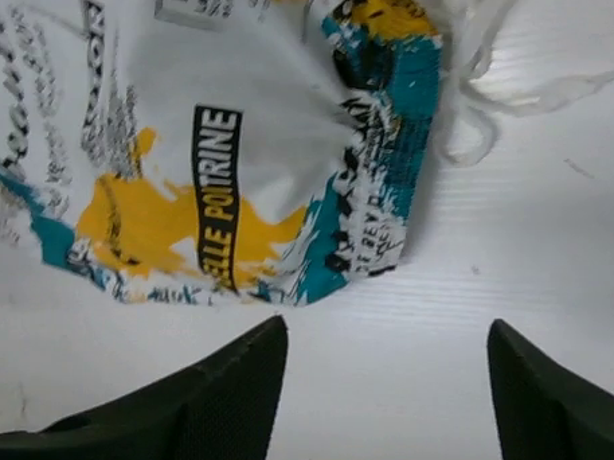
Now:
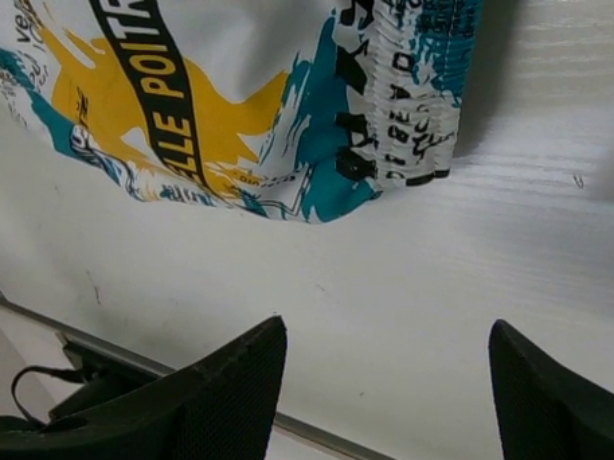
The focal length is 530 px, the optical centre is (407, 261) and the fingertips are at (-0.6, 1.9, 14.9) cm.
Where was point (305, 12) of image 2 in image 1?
[321, 173]
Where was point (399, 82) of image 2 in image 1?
[371, 212]
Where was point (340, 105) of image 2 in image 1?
[335, 225]
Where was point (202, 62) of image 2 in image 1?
[252, 199]
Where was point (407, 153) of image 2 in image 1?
[372, 254]
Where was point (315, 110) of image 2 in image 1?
[322, 228]
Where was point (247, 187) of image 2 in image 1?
[266, 278]
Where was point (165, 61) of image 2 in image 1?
[228, 197]
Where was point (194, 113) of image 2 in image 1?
[237, 229]
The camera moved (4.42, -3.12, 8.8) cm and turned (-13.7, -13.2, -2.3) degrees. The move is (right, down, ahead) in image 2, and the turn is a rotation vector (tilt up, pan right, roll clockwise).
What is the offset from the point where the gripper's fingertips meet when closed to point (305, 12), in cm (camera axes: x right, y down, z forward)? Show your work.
Same point in image 1: (321, 173)
Lens distortion: small
Corrected for the turn = (321, 173) rotated by (13.7, 13.2, 2.3) degrees = (449, 35)
Disparity in x = 449 - 305 = 144 px
Pixels from centre = 449 - 407 = 42 px
Depth = (focal length × move right - pixels from centre × move ahead) / disparity = (530 × 4.42 - 42 × 8.8) / 144 = (2342.6 - 369.6) / 144 = 1973 / 144 = 13.7 cm
Right of the camera = (x - centre x) × depth / focal length = (305 - 407) × 13.7 / 530 = -2.6 cm
Down from the camera = (y - centre y) × depth / focal length = (12 - 261) × 13.7 / 530 = -6.4 cm
Offset = (right, down, depth) - fingertips = (-2.6, -6.4, 13.7) - (-0.6, 1.9, 14.9) = (-2.0, -8.3, -1.2) cm
Between the fingers? no
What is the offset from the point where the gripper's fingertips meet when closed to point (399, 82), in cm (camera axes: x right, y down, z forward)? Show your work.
Same point in image 1: (371, 212)
Lens distortion: small
Corrected for the turn = (371, 212) rotated by (13.7, 13.2, 2.3) degrees = (501, 78)
Disparity in x = 501 - 399 = 102 px
Pixels from centre = 501 - 407 = 94 px
Depth = (focal length × move right - pixels from centre × move ahead) / disparity = (530 × 4.42 - 94 × 8.8) / 102 = (2342.6 - 827.2) / 102 = 1515.4 / 102 = 14.9 cm
Right of the camera = (x - centre x) × depth / focal length = (399 - 407) × 14.9 / 530 = -0.2 cm
Down from the camera = (y - centre y) × depth / focal length = (82 - 261) × 14.9 / 530 = -5.0 cm
Offset = (right, down, depth) - fingertips = (-0.2, -5.0, 14.9) - (-0.6, 1.9, 14.9) = (0.4, -6.9, 0.0) cm
Between the fingers? no
